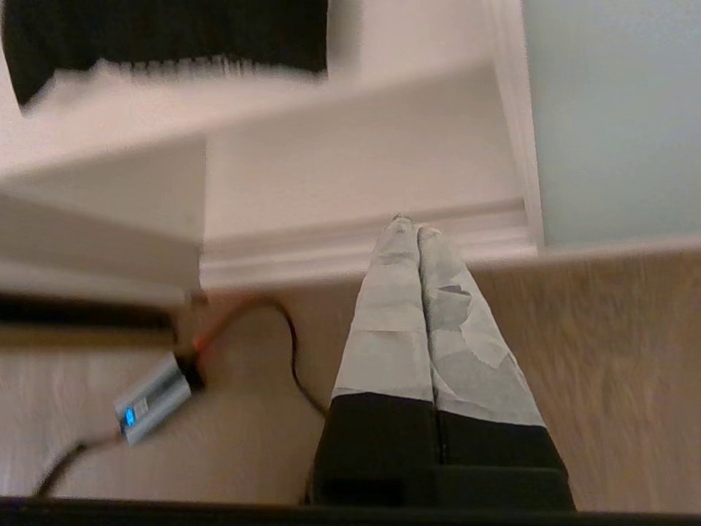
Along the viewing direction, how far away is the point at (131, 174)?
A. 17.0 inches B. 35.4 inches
B. 35.4 inches
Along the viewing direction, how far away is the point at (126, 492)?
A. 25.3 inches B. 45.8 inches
B. 45.8 inches
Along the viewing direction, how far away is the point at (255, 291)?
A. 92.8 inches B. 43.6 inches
B. 43.6 inches
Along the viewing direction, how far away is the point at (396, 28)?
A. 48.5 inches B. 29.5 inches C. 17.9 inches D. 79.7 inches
C. 17.9 inches
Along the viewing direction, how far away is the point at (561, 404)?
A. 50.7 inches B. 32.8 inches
B. 32.8 inches
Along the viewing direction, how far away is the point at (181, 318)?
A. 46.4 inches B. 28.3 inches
A. 46.4 inches
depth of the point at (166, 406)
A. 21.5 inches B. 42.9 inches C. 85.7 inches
B. 42.9 inches
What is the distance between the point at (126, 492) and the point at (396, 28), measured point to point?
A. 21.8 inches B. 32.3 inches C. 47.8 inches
C. 47.8 inches
